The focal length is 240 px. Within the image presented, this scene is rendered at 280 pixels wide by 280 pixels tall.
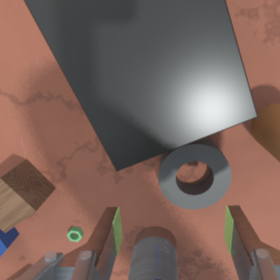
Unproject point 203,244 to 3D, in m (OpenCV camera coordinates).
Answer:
(0.066, 0.109, 0.234)

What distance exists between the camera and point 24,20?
0.614ft

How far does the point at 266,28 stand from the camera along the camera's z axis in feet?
0.552

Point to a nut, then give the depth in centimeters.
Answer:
[74,236], 24.3 centimeters

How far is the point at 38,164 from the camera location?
224 mm

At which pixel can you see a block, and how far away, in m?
(13, 196), 0.193 m

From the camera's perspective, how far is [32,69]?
19.8cm

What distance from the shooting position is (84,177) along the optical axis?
22.3 centimetres

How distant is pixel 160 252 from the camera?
7.91 inches

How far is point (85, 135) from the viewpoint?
0.689 ft

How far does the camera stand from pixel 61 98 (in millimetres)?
202

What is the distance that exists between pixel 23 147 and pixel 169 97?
0.527 feet

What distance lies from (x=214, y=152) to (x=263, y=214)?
3.75 inches

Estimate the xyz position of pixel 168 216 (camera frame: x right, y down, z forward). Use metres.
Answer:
(0.028, 0.076, 0.228)

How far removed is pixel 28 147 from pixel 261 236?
0.239m
